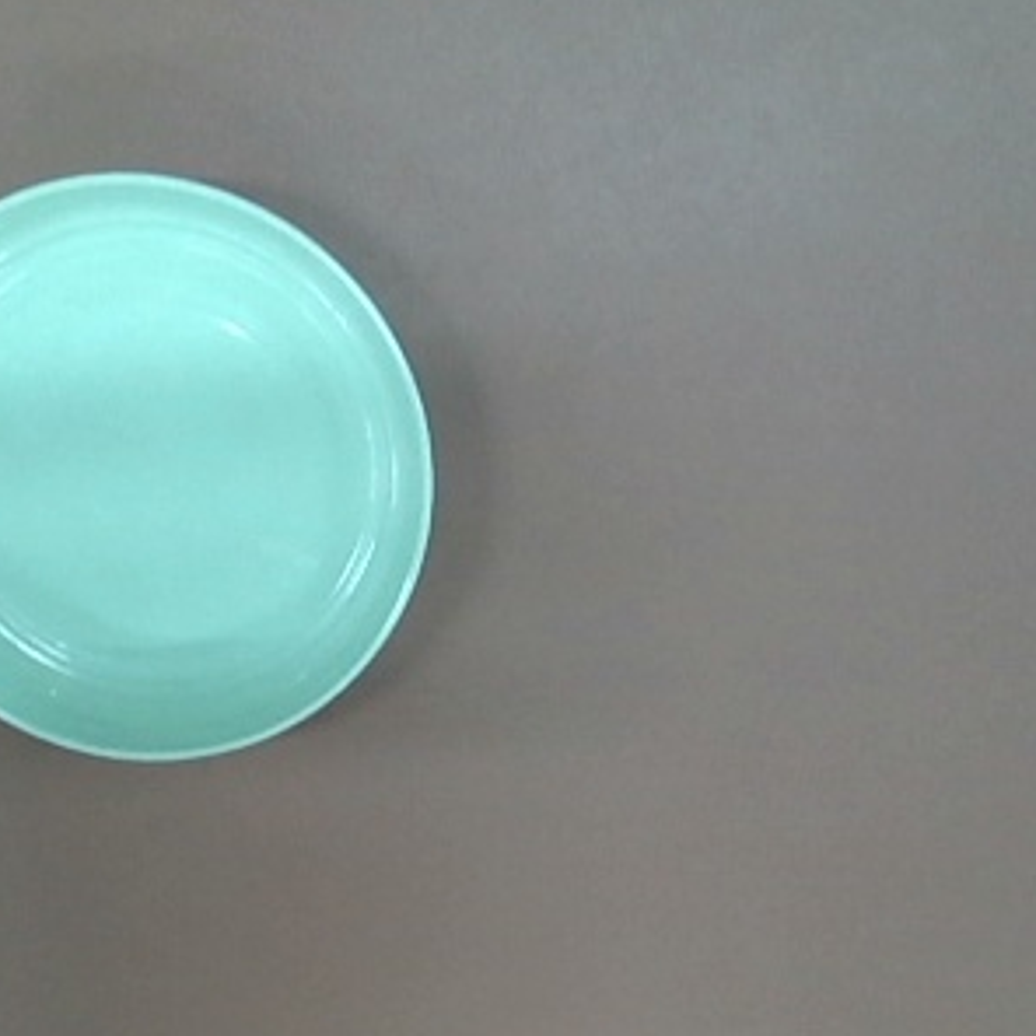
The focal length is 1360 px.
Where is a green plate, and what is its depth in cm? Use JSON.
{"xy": [138, 453], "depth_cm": 47.7}
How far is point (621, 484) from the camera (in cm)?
48.5
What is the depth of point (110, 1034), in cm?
55.2
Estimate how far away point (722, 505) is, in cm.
48.8
